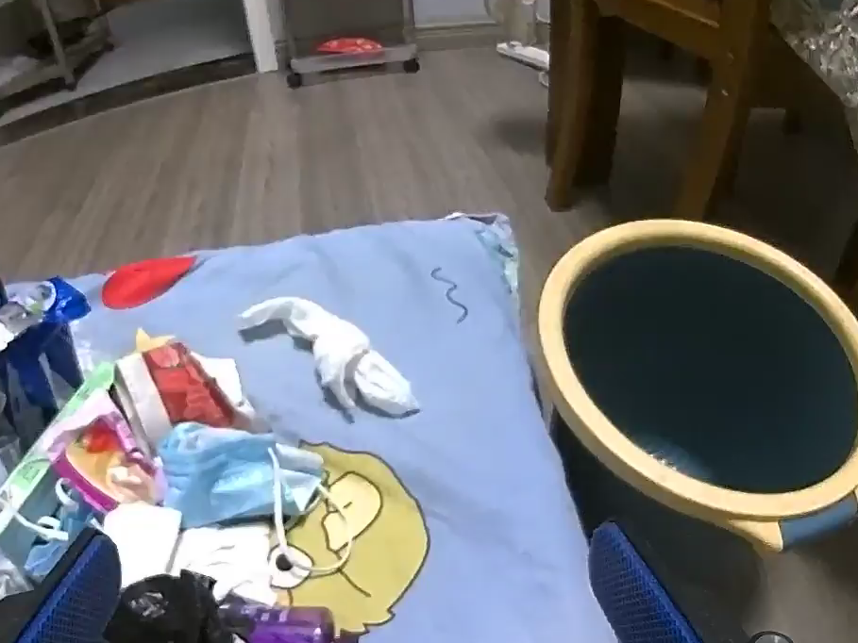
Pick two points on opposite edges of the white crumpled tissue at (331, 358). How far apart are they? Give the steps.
True span ≈ 4.3 cm
Edges: (316, 377), (357, 327)
Apparent span = √((357 - 316)² + (377 - 327)²) = 65 px
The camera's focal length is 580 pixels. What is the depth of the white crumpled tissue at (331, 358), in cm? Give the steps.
Distance from the camera = focal length × true span / apparent span = 580 × 4.3 / 65 = 38.4 cm
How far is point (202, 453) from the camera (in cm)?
27.4
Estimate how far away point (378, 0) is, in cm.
133.6
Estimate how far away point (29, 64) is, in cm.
180.6
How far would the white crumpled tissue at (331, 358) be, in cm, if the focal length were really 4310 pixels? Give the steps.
Distance from the camera = focal length × true span / apparent span = 4310 × 4.3 / 65 = 285.1 cm
